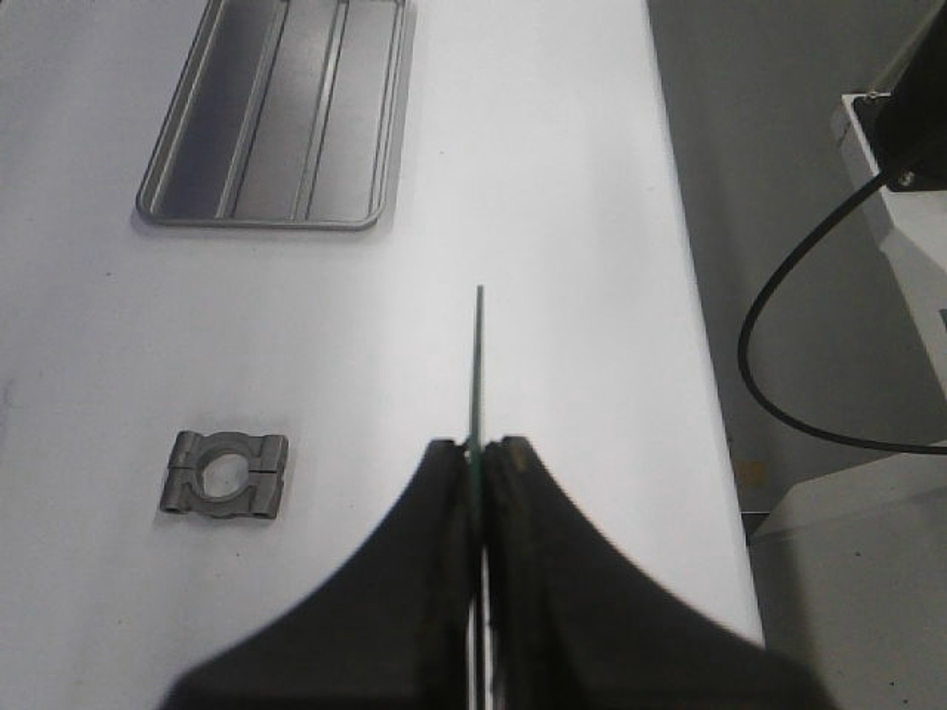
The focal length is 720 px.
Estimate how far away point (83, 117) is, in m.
0.483
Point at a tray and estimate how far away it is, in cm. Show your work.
Pixel: (274, 139)
Edges: (168, 109), (393, 116)
Size in pixels = √((393 - 168)² + (116 - 109)²) = 225 px
Physical size ≈ 14.5 cm
Depth = focal length × physical size / size in pixels = 720 × 14.5 / 225 = 46.4 cm
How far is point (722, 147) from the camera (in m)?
1.414
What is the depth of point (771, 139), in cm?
142.0
